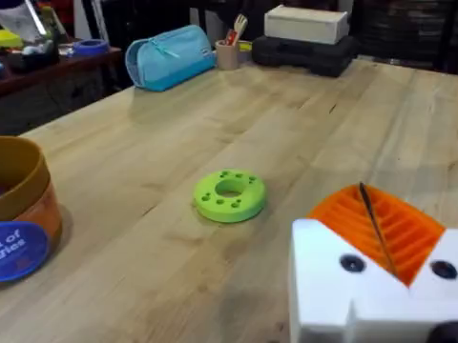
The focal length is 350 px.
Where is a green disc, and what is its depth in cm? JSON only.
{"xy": [229, 191], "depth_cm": 44.7}
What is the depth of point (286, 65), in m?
0.874
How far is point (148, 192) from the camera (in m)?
0.449
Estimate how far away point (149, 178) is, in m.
0.475
